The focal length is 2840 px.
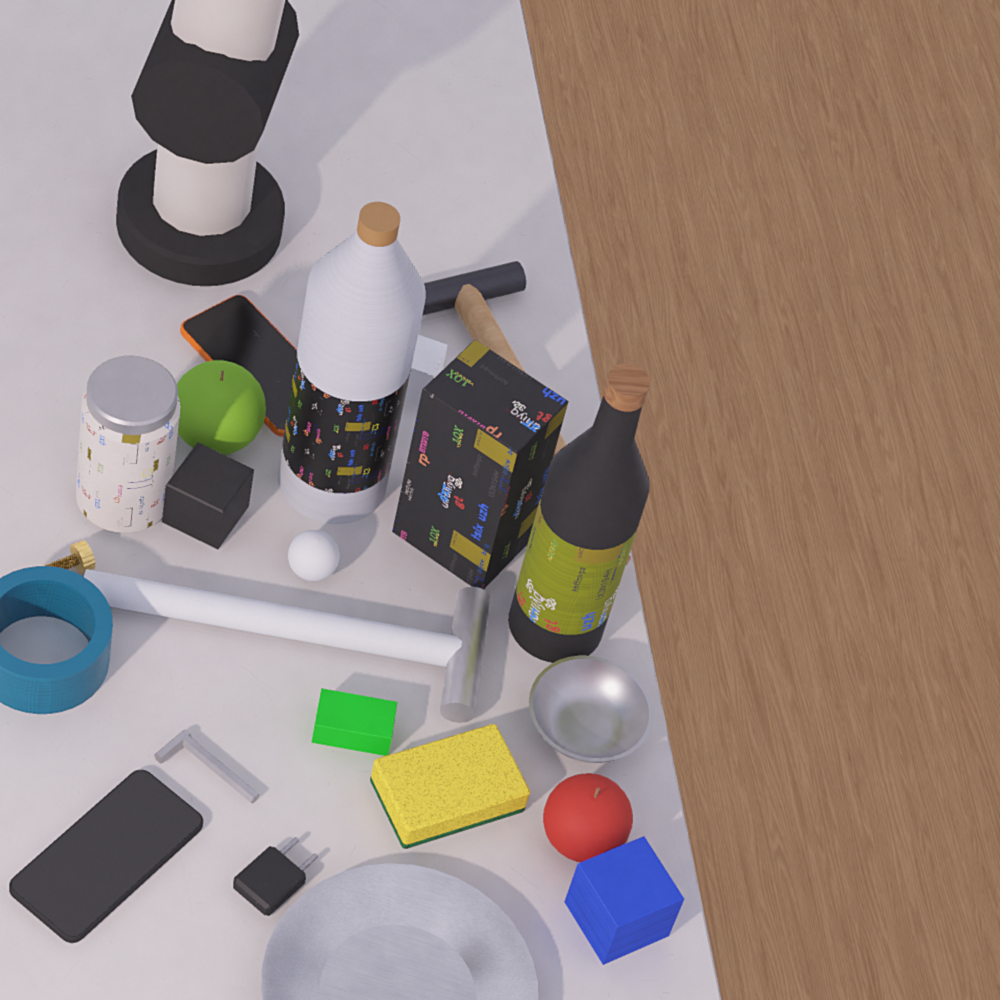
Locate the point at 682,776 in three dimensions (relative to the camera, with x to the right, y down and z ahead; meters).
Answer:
(0.208, 0.315, 3.230)

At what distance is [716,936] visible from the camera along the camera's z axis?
311.0cm

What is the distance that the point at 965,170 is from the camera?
12.834ft

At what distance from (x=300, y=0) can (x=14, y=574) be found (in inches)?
29.09

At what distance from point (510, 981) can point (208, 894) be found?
226 mm

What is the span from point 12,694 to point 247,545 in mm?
239

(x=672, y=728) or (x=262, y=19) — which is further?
(x=672, y=728)

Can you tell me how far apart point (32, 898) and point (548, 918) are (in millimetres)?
372

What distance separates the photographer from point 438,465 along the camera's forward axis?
85.37 inches

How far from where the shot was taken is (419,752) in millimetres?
2106

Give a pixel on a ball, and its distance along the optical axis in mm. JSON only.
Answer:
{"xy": [313, 555], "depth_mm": 2191}

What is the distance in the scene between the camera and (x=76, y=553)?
218.0 cm

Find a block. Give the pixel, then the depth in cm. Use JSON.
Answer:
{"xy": [623, 900], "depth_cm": 202.3}

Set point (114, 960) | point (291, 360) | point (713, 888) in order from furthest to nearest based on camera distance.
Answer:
1. point (713, 888)
2. point (291, 360)
3. point (114, 960)

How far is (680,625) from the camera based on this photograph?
3.360 m

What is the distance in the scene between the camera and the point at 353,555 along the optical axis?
2242 millimetres

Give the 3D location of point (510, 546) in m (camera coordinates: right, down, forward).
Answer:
(0.008, 0.037, 2.235)

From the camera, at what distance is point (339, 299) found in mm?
2070

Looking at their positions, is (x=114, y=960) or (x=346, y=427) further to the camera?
(x=346, y=427)
